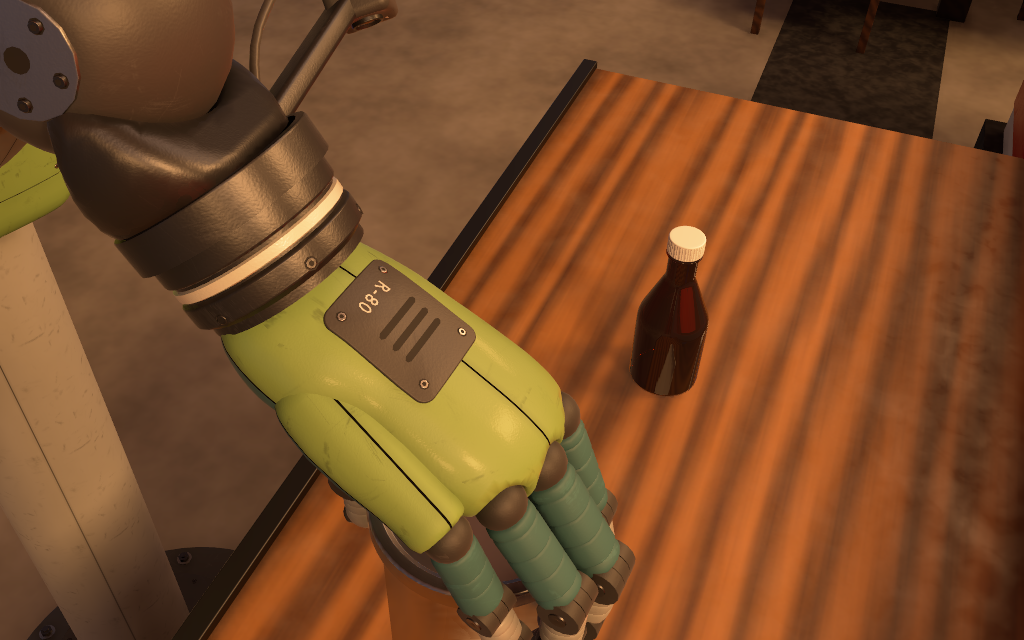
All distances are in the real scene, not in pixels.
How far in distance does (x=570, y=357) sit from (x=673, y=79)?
2.32 metres

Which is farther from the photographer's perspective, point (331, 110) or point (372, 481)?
point (331, 110)

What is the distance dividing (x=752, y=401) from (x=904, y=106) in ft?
7.88

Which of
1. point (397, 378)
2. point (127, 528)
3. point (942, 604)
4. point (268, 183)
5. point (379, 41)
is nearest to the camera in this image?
point (268, 183)

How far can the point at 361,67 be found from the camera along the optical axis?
315.3 cm

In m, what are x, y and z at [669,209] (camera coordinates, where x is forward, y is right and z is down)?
(1.209, 0.197, -0.138)

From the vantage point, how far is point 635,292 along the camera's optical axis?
1094 millimetres

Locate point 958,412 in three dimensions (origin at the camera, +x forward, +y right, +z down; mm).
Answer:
(971, 448, 93)

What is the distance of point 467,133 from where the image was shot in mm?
2880

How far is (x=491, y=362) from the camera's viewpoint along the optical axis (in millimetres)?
298

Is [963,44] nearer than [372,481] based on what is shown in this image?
No

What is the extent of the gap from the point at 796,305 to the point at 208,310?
2.982 ft

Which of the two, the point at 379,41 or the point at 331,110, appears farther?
the point at 379,41

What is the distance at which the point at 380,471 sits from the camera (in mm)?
273

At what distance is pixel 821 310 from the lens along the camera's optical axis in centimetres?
107.8

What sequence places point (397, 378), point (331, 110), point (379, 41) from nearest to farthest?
point (397, 378)
point (331, 110)
point (379, 41)

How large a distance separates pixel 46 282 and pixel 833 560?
31.61 inches

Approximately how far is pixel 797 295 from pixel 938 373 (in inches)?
6.72

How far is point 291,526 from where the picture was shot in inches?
33.74

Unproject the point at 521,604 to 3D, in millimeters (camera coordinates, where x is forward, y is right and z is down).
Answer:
(345, 3, 101)

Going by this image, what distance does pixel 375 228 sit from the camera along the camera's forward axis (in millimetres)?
2539

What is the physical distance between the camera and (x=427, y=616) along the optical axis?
365 millimetres

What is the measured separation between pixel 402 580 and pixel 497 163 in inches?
97.63
